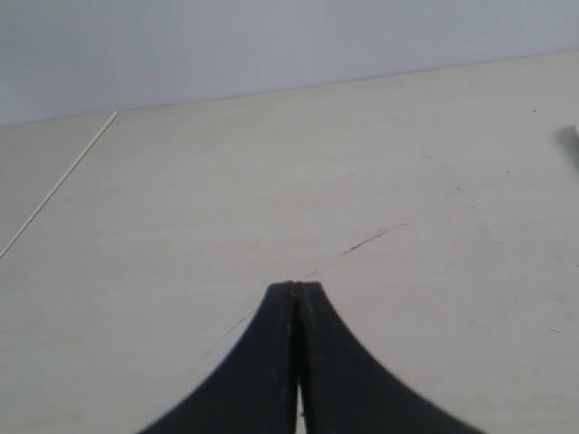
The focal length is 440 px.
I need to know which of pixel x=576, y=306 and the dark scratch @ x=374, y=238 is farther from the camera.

The dark scratch @ x=374, y=238.

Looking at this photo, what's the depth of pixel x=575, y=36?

23.8 in.

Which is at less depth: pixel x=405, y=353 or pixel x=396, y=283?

Pixel x=405, y=353.

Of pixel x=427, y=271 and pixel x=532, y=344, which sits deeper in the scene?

Pixel x=427, y=271.

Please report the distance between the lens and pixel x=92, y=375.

12.5 in.

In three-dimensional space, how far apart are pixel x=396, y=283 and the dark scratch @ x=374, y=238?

2.1 in.

